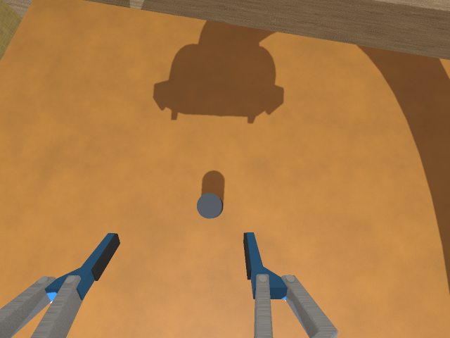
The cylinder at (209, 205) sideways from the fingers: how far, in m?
right: 0.015 meters

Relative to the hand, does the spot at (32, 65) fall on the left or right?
left

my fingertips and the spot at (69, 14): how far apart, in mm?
420 millimeters

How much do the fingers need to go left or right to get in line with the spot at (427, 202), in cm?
right: 27.3 centimeters

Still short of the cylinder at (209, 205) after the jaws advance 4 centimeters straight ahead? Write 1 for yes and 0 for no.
1

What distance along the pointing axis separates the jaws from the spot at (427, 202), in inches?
3.7 inches

